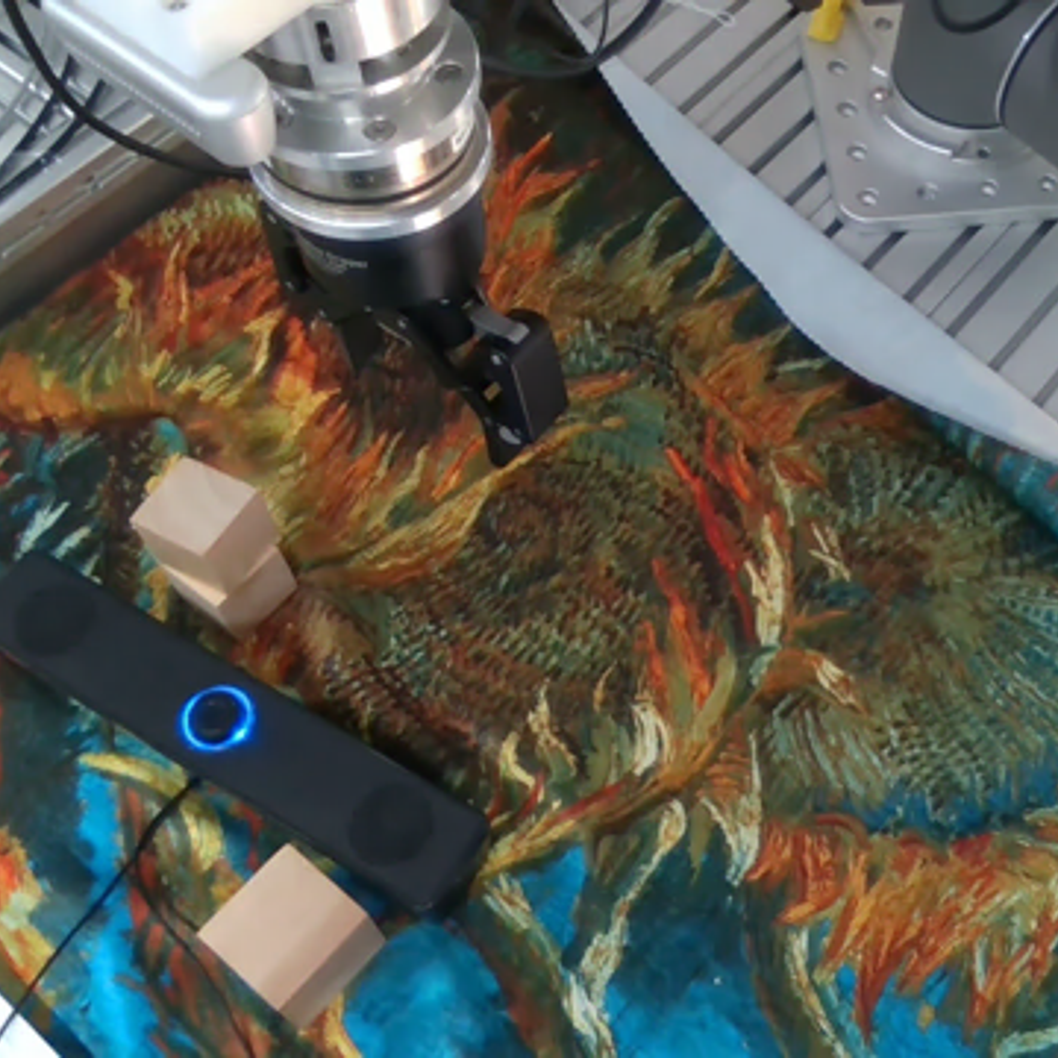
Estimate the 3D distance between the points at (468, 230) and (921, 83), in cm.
55.8
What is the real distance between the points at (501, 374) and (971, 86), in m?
0.535
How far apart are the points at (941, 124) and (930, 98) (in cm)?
2.2
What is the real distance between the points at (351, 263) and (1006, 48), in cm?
56.3
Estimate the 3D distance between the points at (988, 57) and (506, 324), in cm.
51.8
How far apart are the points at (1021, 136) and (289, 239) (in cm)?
55.0
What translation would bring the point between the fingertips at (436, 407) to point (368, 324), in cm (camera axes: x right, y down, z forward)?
-3.1, -3.8, -0.5
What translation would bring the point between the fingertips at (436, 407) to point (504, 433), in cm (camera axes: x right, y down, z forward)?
3.8, 1.6, -4.3
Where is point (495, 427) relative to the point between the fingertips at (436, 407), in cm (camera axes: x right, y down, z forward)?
3.6, 1.4, -5.5
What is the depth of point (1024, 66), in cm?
89.8
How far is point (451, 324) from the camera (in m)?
0.549
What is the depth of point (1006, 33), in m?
0.902
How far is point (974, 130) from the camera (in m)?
0.990
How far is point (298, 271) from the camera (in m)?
0.606
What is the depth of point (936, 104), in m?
0.981
